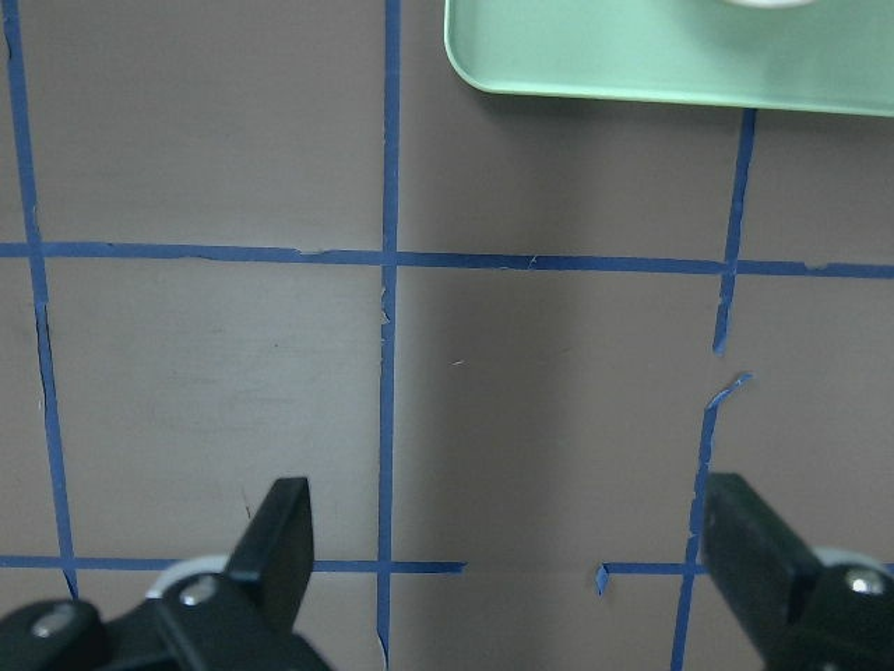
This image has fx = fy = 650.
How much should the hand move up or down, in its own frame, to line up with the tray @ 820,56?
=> 16.1 cm up
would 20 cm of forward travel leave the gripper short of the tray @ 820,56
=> yep
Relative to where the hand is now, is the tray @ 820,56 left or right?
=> right
